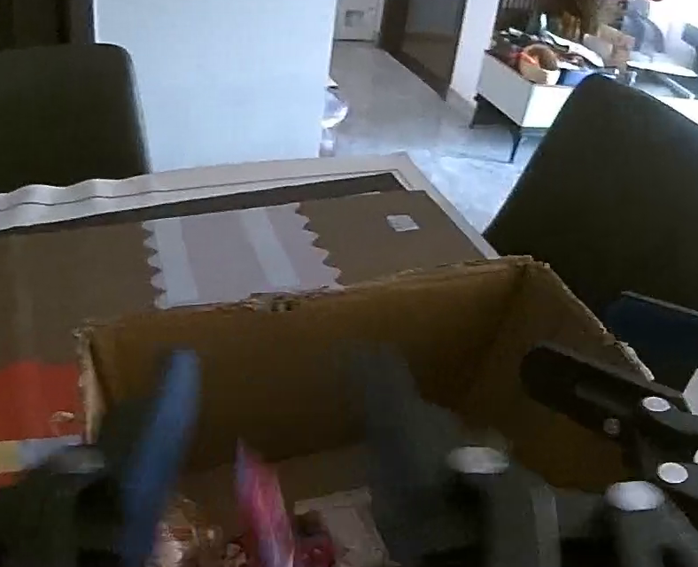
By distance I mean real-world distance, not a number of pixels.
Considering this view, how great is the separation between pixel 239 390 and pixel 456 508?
0.20 meters

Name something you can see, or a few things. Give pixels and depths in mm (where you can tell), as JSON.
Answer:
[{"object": "open cardboard box", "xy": [308, 301], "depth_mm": 239}, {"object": "pink snack bag", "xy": [268, 532]}]

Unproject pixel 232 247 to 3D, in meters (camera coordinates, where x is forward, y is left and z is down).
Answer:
(0.492, 0.107, -0.032)

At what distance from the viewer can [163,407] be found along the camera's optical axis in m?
0.10

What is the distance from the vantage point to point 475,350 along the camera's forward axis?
0.32 meters

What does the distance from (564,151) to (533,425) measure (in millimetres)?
572

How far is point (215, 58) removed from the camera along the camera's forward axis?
1217mm

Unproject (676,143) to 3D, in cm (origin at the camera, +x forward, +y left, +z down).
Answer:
(63.5, -45.8, -17.5)

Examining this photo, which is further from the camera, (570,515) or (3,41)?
(3,41)

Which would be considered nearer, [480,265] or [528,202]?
[480,265]

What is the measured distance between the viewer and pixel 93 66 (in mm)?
575

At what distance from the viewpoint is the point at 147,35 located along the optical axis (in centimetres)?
110.9

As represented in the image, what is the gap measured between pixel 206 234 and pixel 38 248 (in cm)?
16.2

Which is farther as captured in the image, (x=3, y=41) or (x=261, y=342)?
(x=3, y=41)

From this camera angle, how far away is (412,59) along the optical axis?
321.2cm

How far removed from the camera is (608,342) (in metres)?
0.24

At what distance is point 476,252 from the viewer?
539 millimetres

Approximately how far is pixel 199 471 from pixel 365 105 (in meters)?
2.49
